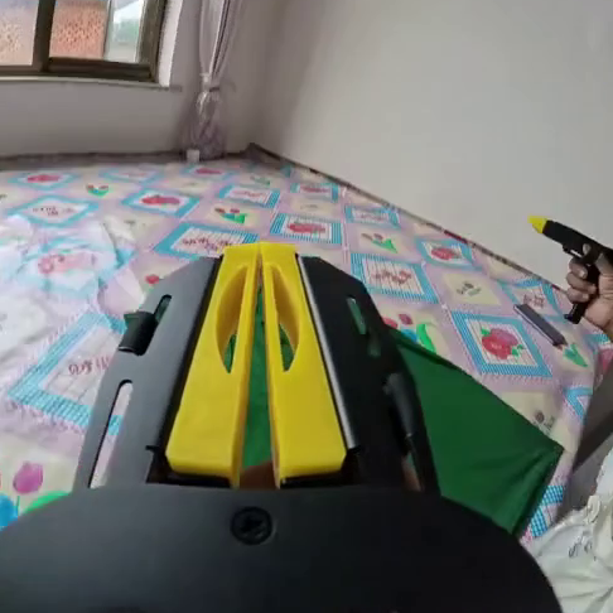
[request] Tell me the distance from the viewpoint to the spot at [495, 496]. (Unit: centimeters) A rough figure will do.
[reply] 56 cm
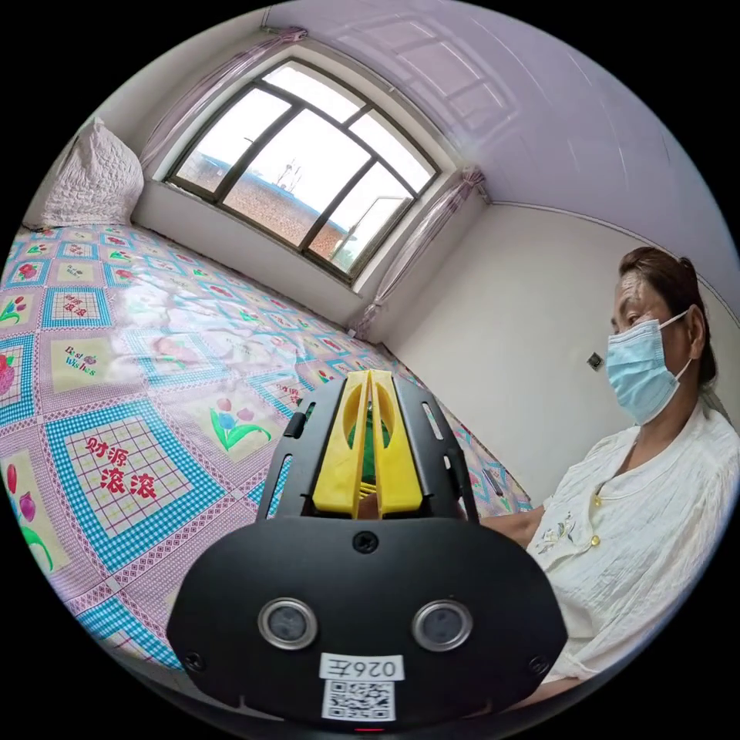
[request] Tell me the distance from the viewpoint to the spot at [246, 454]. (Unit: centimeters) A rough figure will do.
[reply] 48 cm
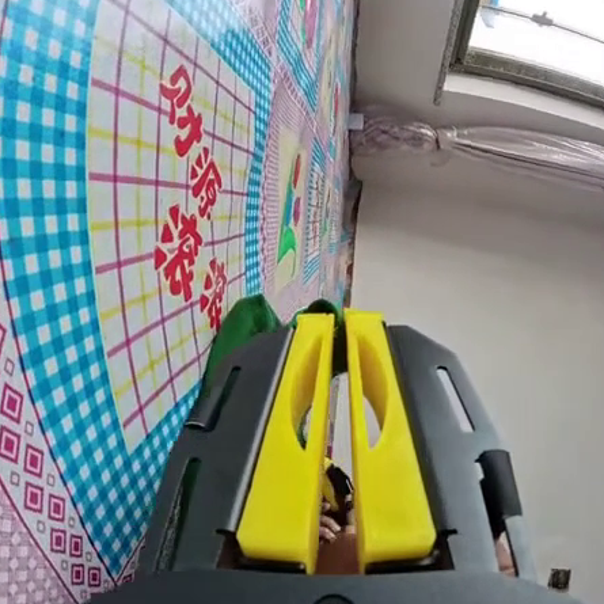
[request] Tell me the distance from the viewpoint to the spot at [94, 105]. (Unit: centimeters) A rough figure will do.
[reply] 13 cm
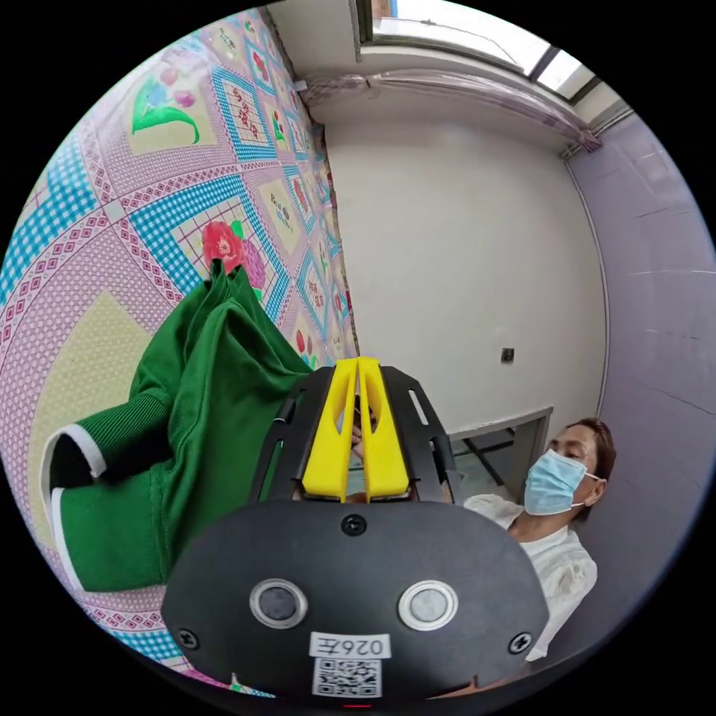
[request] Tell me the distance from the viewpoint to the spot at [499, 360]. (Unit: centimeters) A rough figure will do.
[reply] 137 cm
